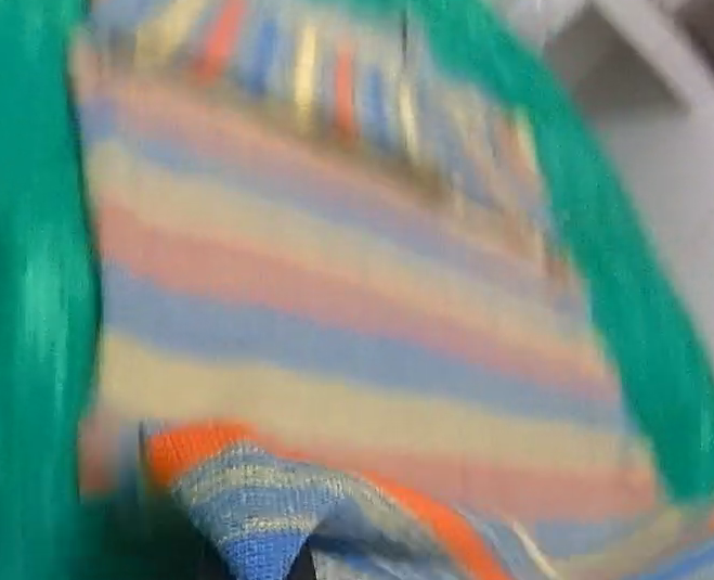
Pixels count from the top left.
Input: Between pixel (86, 362) and the striped knit garment at pixel (323, 305), what's the distance?
Options: 71 mm | 103 mm | 49 mm
Output: 103 mm
Input: Given 600 mm, is the striped knit garment at pixel (323, 305) nearer the camera than that?
Options: No | Yes
Output: Yes
Input: Need depth of pixel (140, 335) from the camera.
Options: 198 mm | 95 mm | 46 mm
Output: 198 mm
Input: Is the distance from the camera to pixel (583, 65) greater than the distance to pixel (86, 362)?
Options: Yes | No
Output: Yes
Input: Give the depth of pixel (104, 576) relative to the camera.
Options: 151 mm | 224 mm
Output: 151 mm
Input: How far off is pixel (397, 138) from whoever took this picture?
Options: 403 mm | 252 mm
Output: 403 mm
Input: What is the depth value of pixel (109, 472)?
Options: 117 mm | 345 mm | 168 mm | 241 mm
Output: 168 mm
Input: I'm checking: pixel (537, 303) further than 300 mm from the camera?
Options: No | Yes
Output: Yes
